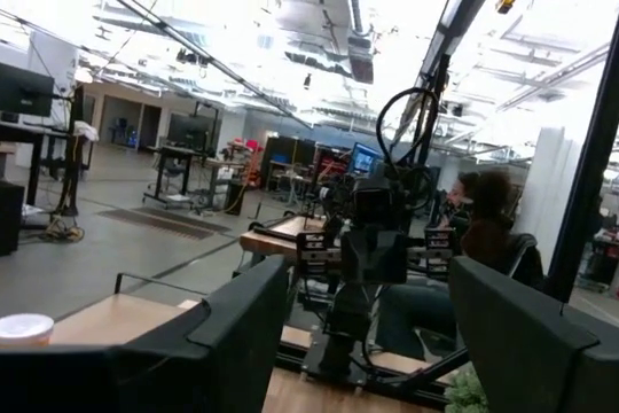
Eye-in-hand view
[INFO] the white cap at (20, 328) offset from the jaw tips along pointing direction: 6.8 in
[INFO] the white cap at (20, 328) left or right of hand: left
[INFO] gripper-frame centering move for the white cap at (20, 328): left by 11.7 in / down by 6.1 in
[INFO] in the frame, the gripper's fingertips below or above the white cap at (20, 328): above
